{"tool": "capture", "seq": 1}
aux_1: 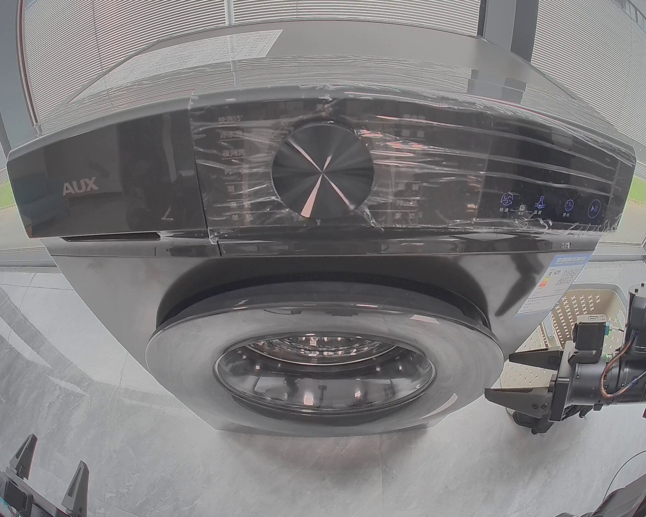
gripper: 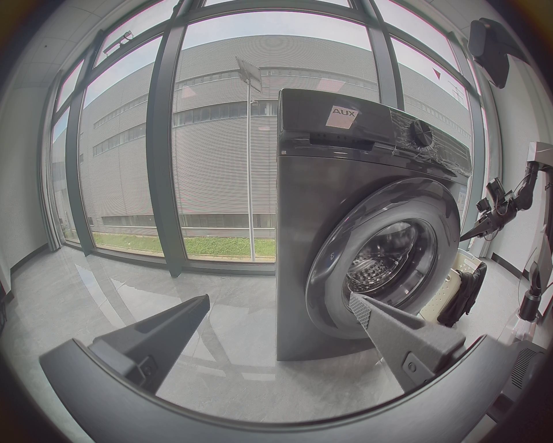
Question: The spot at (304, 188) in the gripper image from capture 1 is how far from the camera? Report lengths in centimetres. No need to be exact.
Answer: 25 centimetres

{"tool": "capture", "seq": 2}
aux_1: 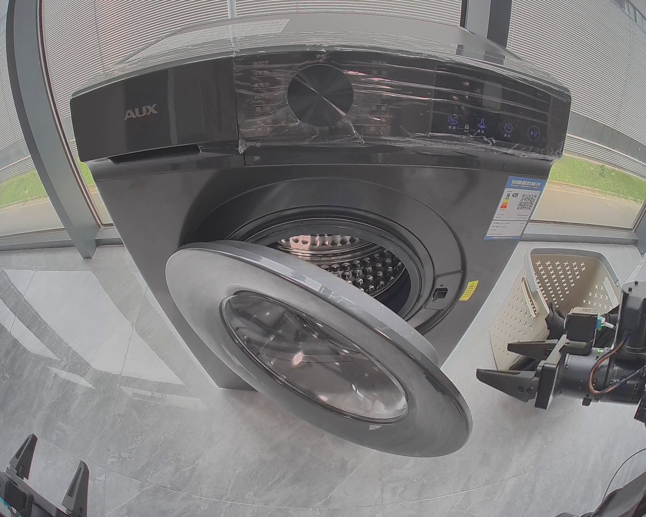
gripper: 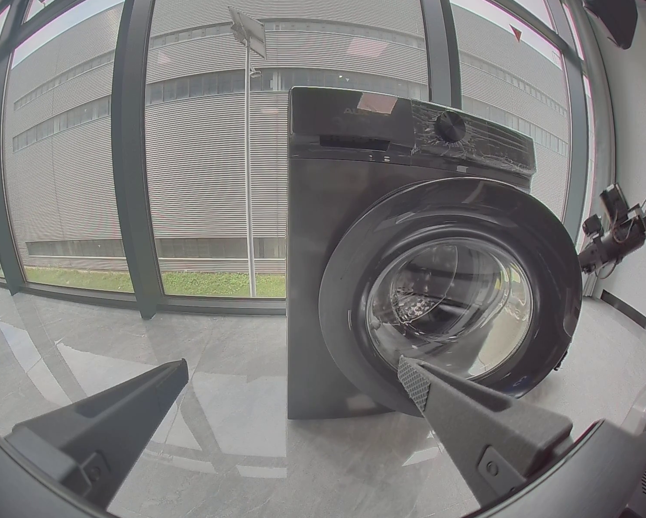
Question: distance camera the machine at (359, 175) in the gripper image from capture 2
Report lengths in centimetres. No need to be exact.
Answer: 37 centimetres

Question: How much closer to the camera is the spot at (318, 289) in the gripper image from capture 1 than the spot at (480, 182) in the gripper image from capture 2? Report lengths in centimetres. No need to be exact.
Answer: 9 centimetres

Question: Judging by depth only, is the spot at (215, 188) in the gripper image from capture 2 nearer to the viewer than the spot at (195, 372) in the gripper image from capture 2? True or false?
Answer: false

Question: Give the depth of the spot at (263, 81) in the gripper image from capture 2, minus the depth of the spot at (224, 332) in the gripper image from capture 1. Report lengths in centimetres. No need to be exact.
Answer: 21 centimetres

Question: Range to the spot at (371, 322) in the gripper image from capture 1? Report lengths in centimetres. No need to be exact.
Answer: 7 centimetres

